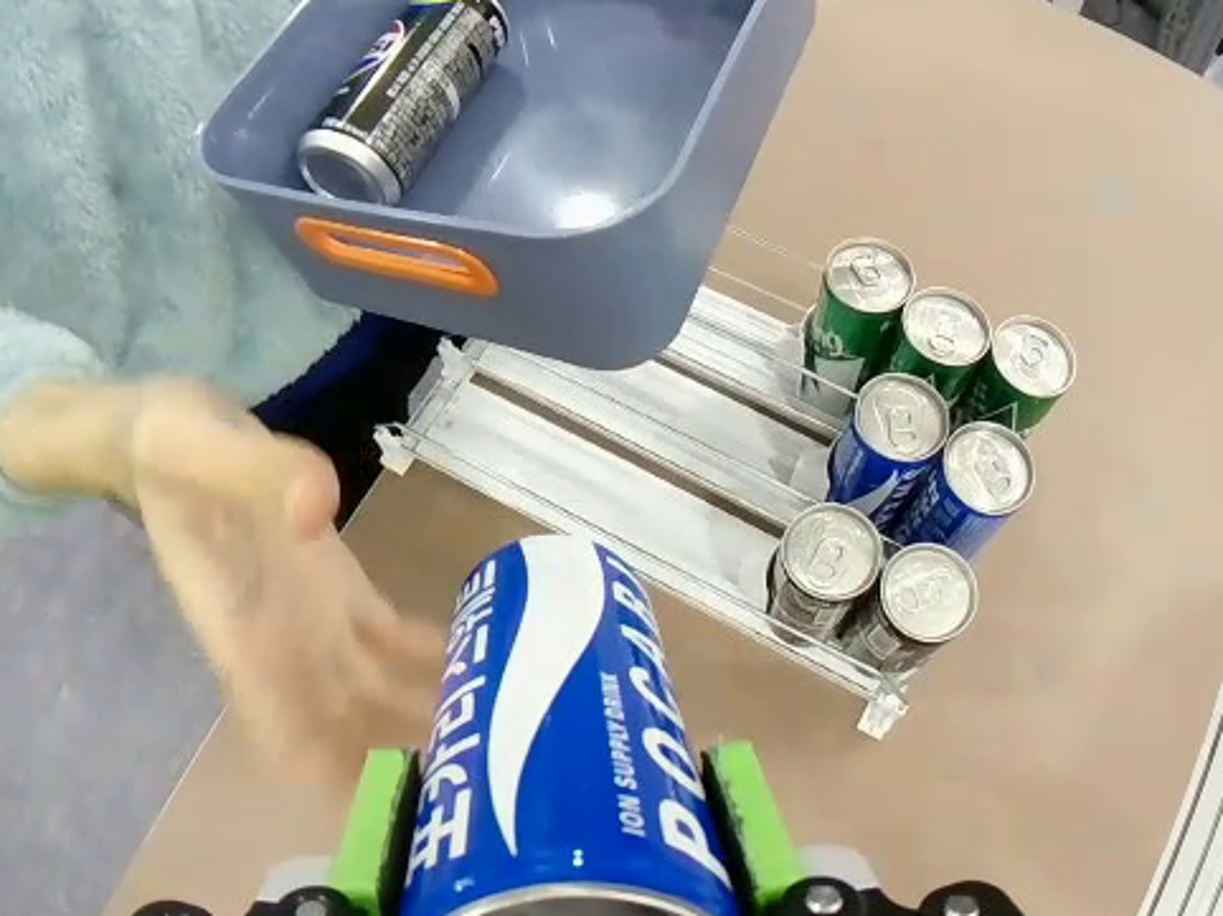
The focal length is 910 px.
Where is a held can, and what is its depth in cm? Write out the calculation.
Pixel: (559, 757)
Opposite edges: (416, 819), (708, 810)
Span in pixels = sqrt((708 - 416)**2 + (819 - 810)**2) = 292 px
Physical span ~ 4.2 cm
Distance from the camera = focal length * physical span / span in pixels = 910 * 4.2 / 292 = 13.1 cm
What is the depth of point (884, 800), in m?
0.518
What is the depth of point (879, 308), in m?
0.481
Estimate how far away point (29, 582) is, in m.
1.632
